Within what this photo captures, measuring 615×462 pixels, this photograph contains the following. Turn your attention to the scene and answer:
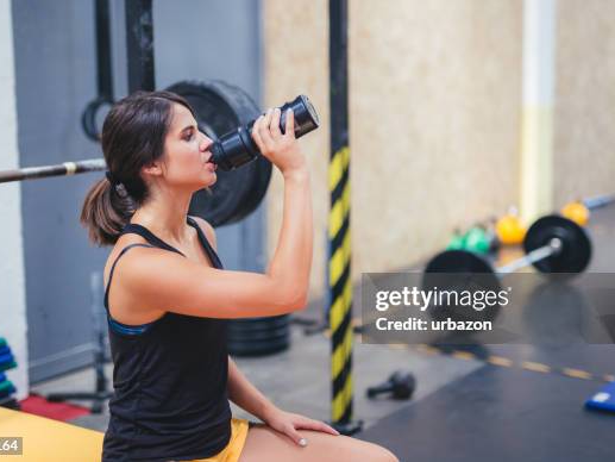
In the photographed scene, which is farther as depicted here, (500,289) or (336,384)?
(500,289)

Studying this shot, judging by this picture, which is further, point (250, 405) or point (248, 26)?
point (248, 26)

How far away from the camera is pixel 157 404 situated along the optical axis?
1.38m

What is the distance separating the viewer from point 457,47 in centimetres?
567

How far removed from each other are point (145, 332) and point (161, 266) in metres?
0.12

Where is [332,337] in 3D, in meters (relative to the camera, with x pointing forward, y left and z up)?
(2.65, -0.08, -0.32)

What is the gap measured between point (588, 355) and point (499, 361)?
15.0 inches

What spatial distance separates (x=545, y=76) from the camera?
663 centimetres

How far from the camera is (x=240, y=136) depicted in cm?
142

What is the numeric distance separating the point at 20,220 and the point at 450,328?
6.16 ft

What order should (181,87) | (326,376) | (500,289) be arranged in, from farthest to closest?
(500,289) → (326,376) → (181,87)

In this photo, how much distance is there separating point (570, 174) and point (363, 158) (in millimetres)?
3234

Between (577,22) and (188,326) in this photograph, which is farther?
(577,22)

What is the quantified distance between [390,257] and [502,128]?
1.75 m

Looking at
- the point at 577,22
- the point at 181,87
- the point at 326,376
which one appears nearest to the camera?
the point at 181,87

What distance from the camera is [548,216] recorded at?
467cm

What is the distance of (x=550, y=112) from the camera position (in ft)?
22.4

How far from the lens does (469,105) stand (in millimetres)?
5886

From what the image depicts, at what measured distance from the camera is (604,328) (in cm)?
384

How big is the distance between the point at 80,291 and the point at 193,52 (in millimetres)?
1139

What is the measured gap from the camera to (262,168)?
83.8 inches

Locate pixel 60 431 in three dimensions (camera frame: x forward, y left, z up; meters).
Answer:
(1.62, 0.46, -0.37)

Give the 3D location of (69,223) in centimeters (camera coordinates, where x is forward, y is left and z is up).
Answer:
(328, 90, 3)
